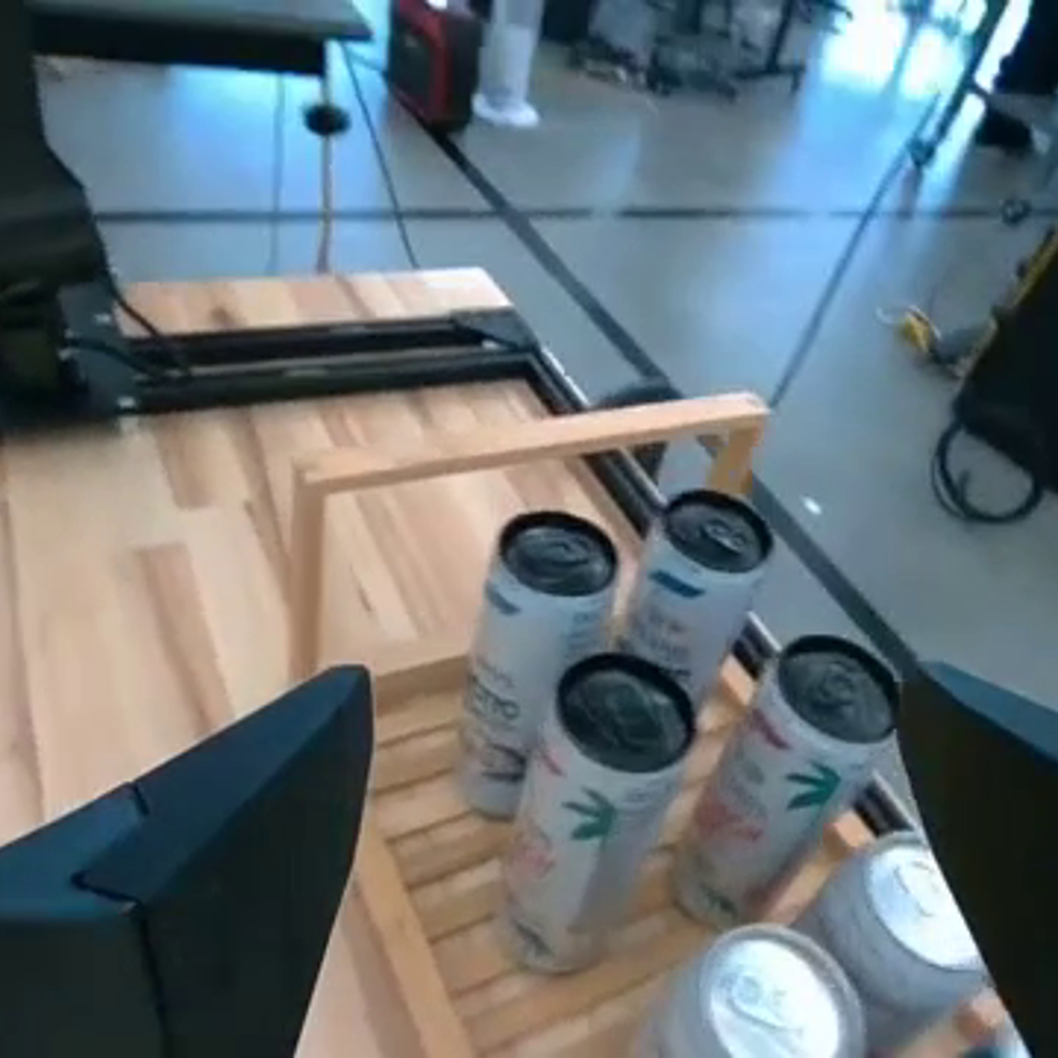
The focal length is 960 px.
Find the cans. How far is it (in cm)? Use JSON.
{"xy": [609, 768], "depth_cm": 33.3}
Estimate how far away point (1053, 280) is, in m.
2.232
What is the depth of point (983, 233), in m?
3.747
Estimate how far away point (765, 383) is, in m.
2.508
